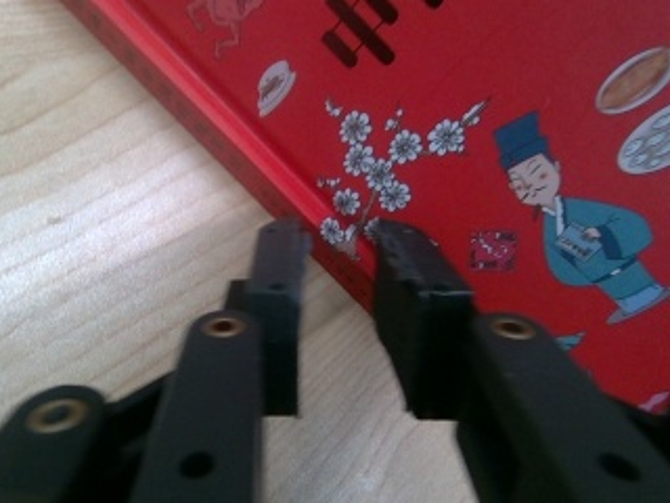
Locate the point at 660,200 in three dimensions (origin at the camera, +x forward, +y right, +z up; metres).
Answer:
(0.081, 0.054, 0.009)

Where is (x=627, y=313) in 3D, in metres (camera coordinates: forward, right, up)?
(0.090, 0.055, -0.012)

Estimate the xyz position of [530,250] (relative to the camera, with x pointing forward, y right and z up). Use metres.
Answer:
(0.091, 0.037, 0.000)

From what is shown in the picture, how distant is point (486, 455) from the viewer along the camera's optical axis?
6.8cm

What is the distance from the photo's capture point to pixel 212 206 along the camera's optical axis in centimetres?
10.9

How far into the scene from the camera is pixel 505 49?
0.079m

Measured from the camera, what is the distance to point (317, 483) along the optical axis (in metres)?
0.100

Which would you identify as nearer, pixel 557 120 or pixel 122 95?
pixel 557 120

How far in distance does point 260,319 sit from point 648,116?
0.227 ft

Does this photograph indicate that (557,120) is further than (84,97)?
No

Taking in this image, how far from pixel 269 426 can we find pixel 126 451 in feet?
0.143

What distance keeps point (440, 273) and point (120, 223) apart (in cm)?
6.8

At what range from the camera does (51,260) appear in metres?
0.088

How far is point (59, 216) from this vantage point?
0.091m

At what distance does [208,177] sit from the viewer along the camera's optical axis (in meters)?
0.111

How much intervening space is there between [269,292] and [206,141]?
0.056 meters

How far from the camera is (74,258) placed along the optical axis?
9.0 centimetres

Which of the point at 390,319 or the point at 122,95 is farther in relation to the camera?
the point at 122,95

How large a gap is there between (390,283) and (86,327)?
0.061m

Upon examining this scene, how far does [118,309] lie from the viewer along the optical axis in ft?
0.299

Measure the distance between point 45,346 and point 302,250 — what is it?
0.053m
